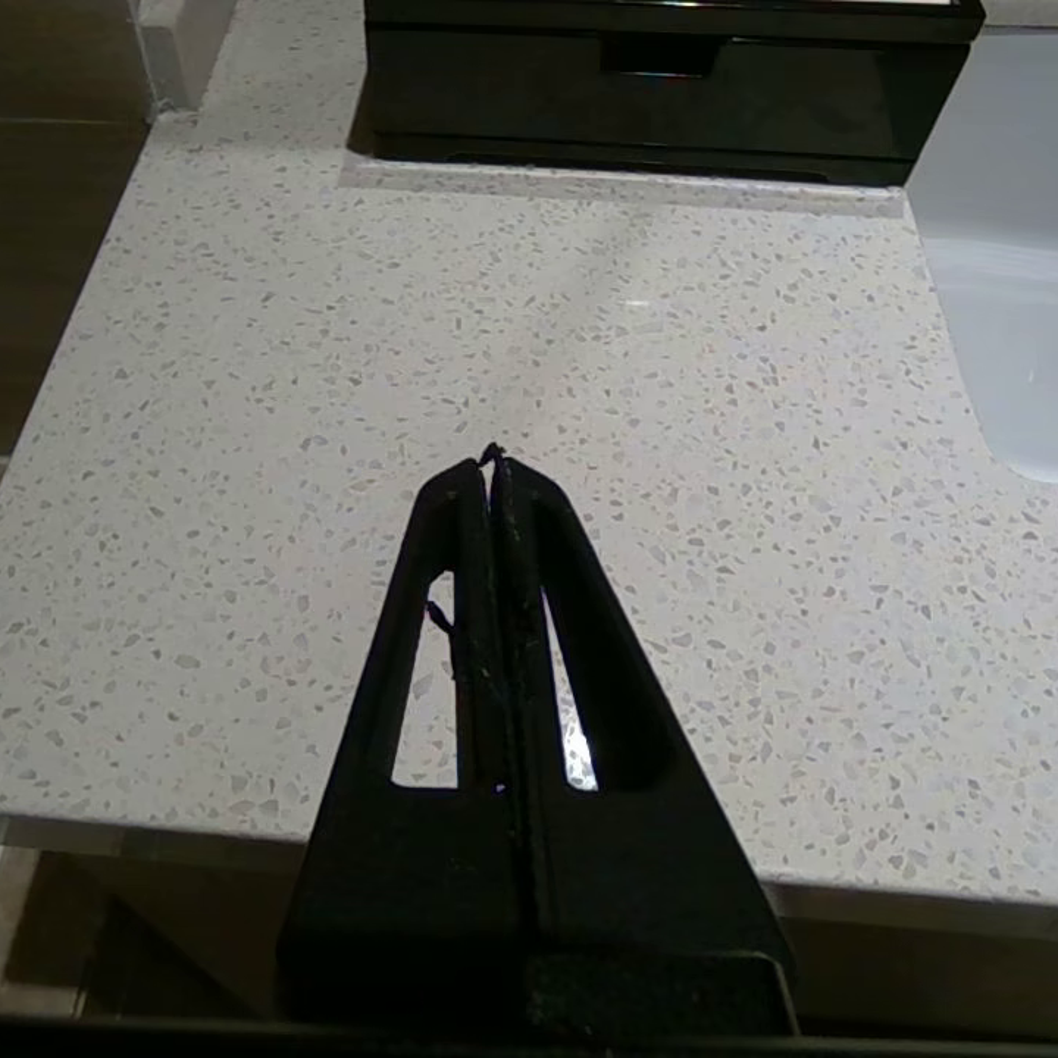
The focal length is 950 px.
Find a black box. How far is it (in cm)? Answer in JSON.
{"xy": [783, 90], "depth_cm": 35.2}
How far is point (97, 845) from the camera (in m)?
0.267
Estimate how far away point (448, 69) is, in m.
0.360
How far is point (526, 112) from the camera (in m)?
0.372
